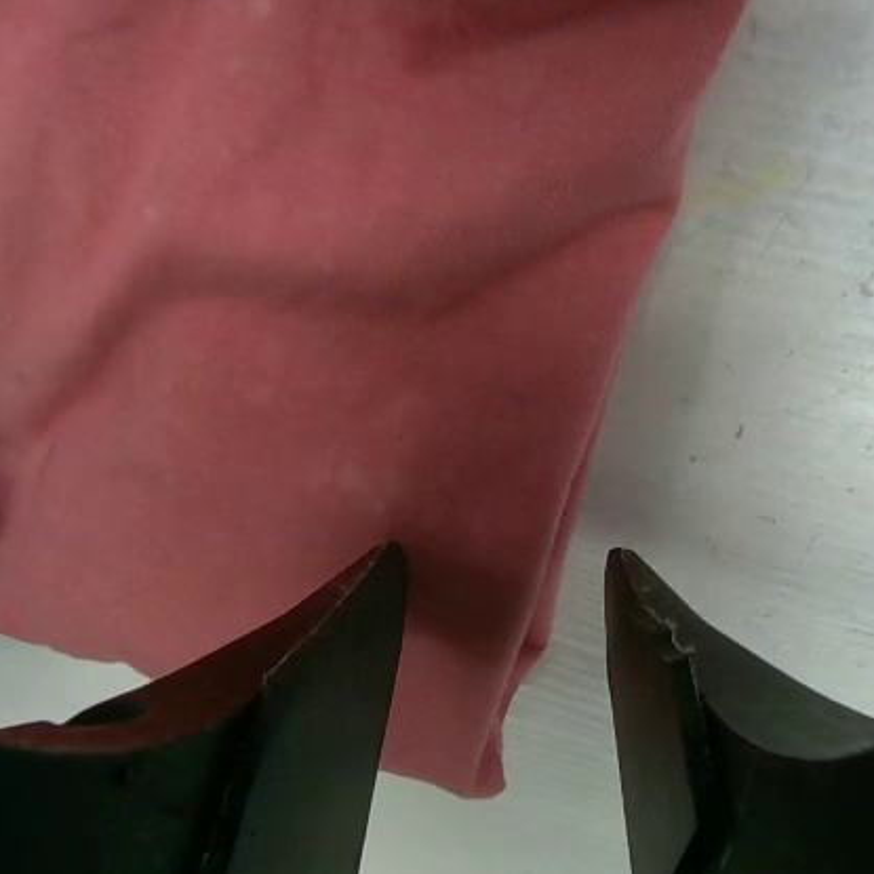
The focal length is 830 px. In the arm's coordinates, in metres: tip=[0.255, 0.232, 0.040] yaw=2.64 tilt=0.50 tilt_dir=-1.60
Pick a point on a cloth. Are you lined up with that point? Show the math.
Cloth: pixel (257, 255)
Spot straight below the gripper: (508, 558)
Gap right in the picture ≈ -0.044 m
Gap up in the picture ≈ 0.053 m
Picture right, in the arm's axes = (cos(yaw), sin(yaw)) = (cos(2.64), sin(2.64)) = (-0.877, 0.481)
Picture up, in the arm's axes = (-sin(yaw), cos(yaw)) = (-0.481, -0.877)
Move = gap right · picture right + gap up · picture up = -0.044 · (-0.877, 0.481) + 0.053 · (-0.481, -0.877) = (0.013, -0.068) m
Goal = tip + move = (0.255, 0.232) + (0.013, -0.068) = (0.268, 0.164) m
Distance to move = √(0.013² + (-0.068)²) = 0.069 m
Lined up (within 0.02 m)? 0.069 ≥ 0.02, so no
